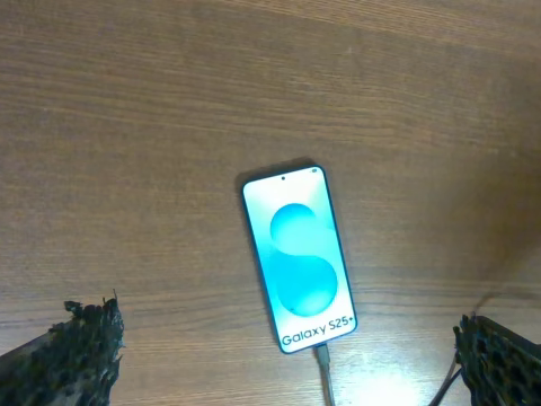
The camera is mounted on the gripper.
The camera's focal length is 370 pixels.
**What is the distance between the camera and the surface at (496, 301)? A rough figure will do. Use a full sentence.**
Along the camera's viewing axis, the surface at (496, 301) is 37 cm out.

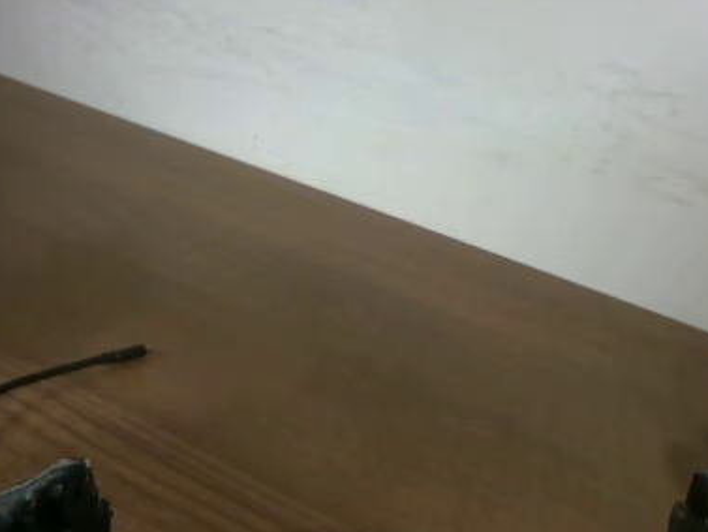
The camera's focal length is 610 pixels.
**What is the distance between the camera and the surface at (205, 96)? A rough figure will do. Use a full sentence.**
Along the camera's viewing axis, the surface at (205, 96) is 70 cm out.

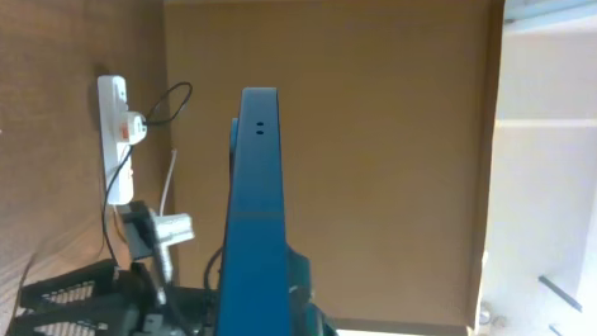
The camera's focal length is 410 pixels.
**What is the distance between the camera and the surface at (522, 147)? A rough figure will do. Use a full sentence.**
Along the camera's viewing axis, the surface at (522, 147) is 263 cm out.

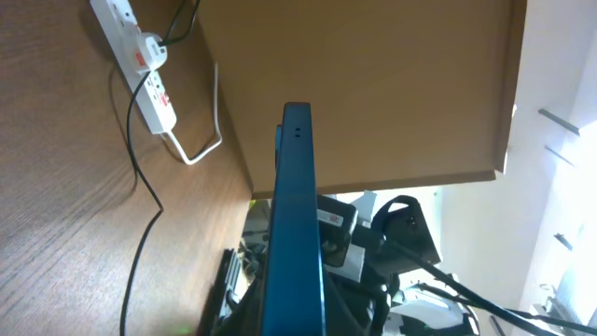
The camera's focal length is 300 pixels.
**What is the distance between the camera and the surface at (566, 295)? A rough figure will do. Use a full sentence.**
Along the camera's viewing axis, the surface at (566, 295) is 260 cm out.

